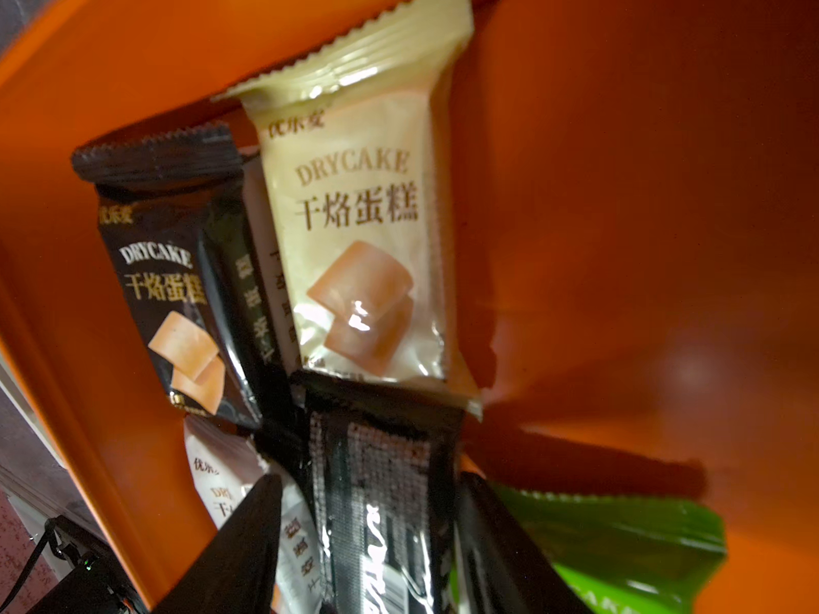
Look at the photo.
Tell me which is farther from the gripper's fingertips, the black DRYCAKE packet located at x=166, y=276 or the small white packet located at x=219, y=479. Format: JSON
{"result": "black DRYCAKE packet"}
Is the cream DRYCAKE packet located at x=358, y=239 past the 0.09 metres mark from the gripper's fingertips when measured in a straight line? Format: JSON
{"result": false}
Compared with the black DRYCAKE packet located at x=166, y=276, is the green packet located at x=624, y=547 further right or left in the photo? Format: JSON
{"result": "right"}
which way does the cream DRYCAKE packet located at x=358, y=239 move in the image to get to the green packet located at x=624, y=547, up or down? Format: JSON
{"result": "down"}
